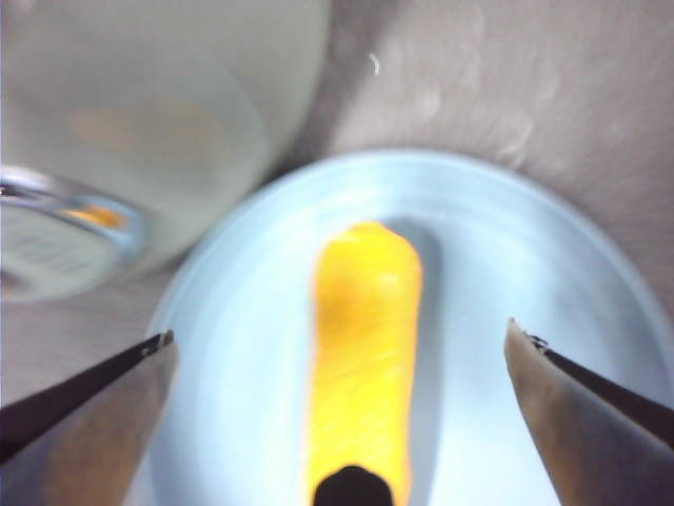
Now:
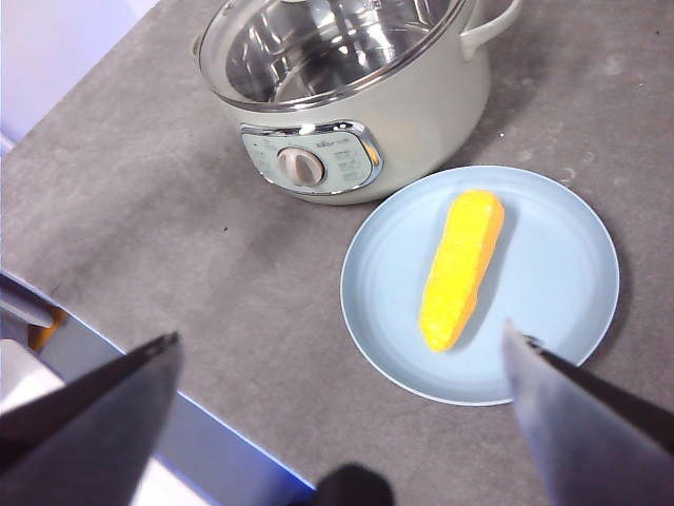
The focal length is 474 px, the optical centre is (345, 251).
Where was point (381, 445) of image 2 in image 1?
out of view
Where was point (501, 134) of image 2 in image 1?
[376, 65]
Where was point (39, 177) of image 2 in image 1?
out of view
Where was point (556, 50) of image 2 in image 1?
out of view
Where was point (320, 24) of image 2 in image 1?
out of view
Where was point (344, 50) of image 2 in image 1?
out of view
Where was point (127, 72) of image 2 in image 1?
out of view
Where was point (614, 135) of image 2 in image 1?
[584, 31]
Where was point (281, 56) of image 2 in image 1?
out of view
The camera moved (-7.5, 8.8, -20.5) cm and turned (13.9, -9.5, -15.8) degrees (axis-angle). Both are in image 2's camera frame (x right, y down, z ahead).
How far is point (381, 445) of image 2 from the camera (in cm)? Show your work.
Match in image 1: out of view, so can't triangulate
Estimated depth ~ 33.3 cm
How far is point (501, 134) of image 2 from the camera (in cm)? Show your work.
Match in image 1: (376, 65)
Lens distortion: small
With the camera's turn undone = (376, 65) rotated by (-13.9, 9.5, 15.8) degrees = (485, 209)
Disparity in y = 209 - 134 = 75 px
Pixels from centre = 209 - 251 = -42 px
Depth = (focal length * move down - pixels from centre * move ahead) / disparity = (474 * 8.8 - (-42) * (-20.5)) / 75 = (4171.2 - 861) / 75 = 3310.2 / 75 = 44.1 cm
